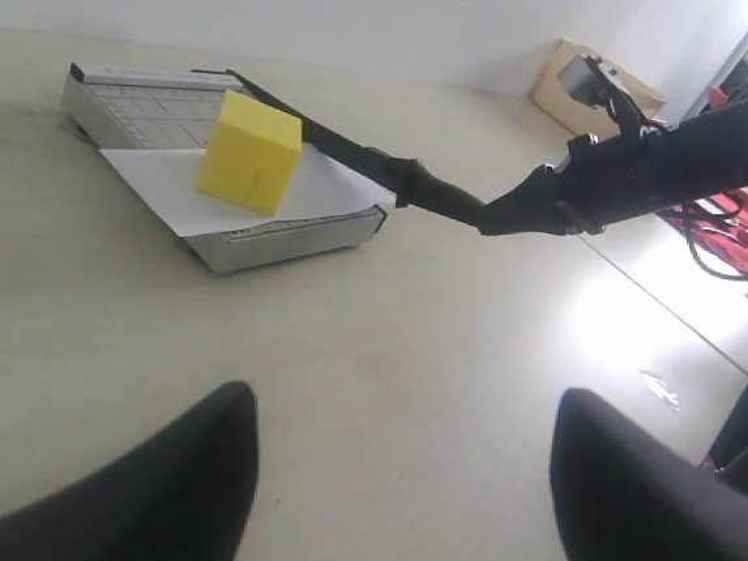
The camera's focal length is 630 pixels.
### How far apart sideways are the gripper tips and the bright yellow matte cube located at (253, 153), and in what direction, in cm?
Left by 10.6 centimetres

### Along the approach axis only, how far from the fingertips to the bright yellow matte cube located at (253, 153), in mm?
Roughly 357 millimetres

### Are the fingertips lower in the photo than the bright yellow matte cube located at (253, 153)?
Yes

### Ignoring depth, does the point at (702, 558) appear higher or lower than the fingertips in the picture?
Lower

